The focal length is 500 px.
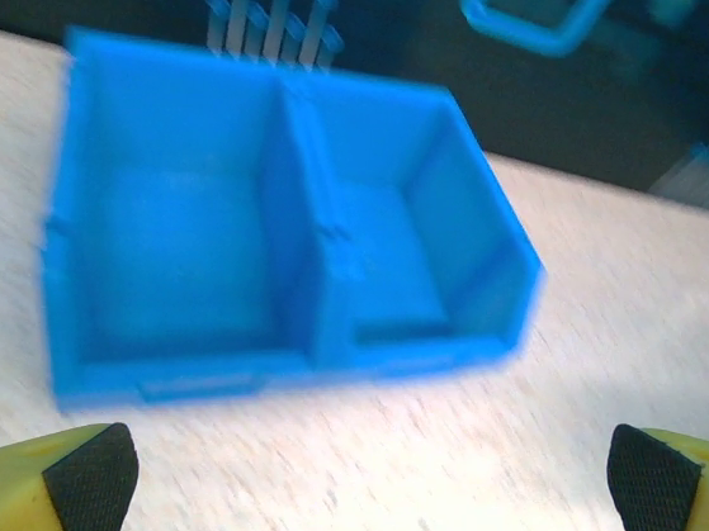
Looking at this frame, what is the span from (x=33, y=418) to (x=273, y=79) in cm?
28.3

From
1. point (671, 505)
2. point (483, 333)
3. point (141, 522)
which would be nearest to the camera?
point (671, 505)

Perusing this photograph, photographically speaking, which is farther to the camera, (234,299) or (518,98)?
(518,98)

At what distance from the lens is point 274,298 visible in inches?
15.19

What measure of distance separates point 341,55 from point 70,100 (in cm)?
29.2

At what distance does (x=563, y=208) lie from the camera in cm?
60.9

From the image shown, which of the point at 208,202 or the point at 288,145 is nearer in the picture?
the point at 288,145

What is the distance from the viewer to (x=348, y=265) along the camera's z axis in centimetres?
29.1

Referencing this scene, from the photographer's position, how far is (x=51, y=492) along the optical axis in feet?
0.232

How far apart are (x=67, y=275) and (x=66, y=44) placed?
372 millimetres

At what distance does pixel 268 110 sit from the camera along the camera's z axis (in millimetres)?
406

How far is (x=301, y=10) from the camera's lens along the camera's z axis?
1.578ft

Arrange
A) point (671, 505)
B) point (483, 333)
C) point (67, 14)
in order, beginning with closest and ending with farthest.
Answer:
1. point (671, 505)
2. point (483, 333)
3. point (67, 14)

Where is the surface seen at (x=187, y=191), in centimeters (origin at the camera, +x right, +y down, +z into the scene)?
(-14.3, -6.3, 42.6)

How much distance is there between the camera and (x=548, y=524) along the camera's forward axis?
0.353m

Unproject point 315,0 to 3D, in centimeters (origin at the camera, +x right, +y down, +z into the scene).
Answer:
(-3.7, -25.4, 47.4)

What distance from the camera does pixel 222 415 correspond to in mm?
328

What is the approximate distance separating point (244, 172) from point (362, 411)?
237 millimetres

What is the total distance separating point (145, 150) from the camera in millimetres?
417

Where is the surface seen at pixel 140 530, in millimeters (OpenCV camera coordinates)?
(-120, 149, 275)

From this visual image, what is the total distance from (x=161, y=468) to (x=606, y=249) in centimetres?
52.9

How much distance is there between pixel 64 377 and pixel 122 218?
6.55 inches

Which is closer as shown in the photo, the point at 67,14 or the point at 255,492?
the point at 255,492
